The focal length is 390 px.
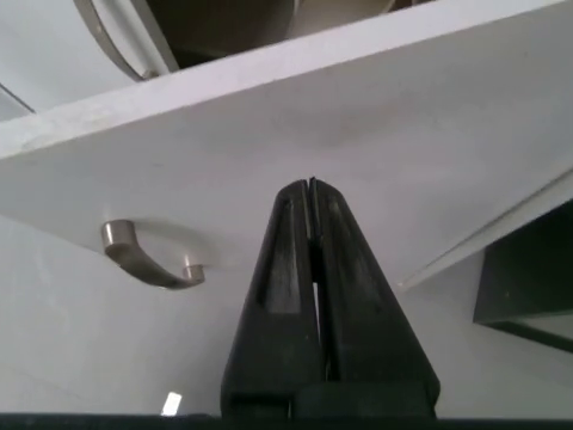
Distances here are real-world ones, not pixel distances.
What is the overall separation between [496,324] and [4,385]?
1120mm

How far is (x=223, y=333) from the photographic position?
2.923 feet

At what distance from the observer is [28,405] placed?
2.890 ft

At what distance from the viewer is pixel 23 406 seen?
34.47 inches

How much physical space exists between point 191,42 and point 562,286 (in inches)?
23.03

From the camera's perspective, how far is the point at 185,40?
1.312 feet

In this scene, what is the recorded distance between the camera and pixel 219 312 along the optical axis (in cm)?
90.2

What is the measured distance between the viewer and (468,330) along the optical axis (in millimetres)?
830

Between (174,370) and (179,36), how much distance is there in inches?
28.87

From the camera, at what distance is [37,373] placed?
907 mm

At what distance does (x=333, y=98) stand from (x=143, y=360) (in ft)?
2.98

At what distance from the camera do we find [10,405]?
34.86 inches

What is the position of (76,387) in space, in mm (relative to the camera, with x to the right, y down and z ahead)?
(-485, 400, 889)

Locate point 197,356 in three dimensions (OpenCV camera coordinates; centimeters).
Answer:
(-20.2, 32.1, 88.0)

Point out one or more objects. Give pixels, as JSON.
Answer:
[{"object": "metal handle", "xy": [147, 262]}]
